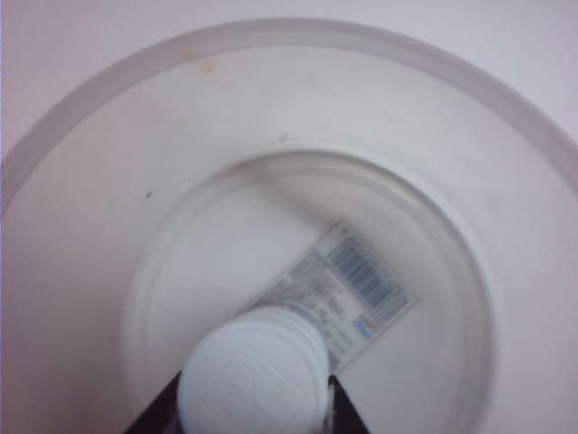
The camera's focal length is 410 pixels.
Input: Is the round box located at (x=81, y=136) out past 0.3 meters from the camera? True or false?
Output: false
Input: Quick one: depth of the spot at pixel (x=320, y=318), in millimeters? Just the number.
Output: 151
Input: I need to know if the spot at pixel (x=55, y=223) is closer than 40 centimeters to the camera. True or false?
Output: true
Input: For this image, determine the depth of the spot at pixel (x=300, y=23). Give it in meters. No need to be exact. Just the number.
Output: 0.17
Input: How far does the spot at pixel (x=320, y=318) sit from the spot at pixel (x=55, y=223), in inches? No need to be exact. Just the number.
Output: 5
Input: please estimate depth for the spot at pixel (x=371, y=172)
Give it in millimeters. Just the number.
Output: 156
